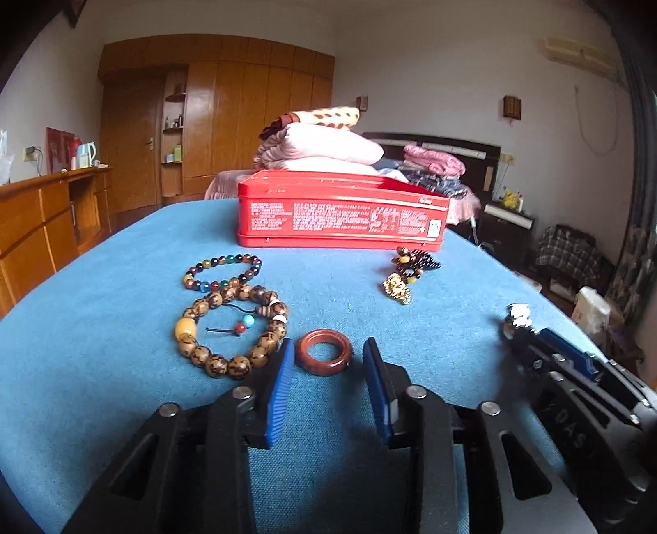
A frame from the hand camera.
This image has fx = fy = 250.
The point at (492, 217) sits 5.9 feet from the camera.
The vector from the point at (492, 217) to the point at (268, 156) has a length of 6.0 feet.
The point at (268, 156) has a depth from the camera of 4.2 feet.
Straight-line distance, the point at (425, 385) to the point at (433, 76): 10.8 feet.
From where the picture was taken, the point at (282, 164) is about 4.0 feet away.
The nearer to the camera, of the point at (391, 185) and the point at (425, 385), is the point at (425, 385).
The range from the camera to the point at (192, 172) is 9.1 feet.
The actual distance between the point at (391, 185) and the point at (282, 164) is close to 3.1 feet.
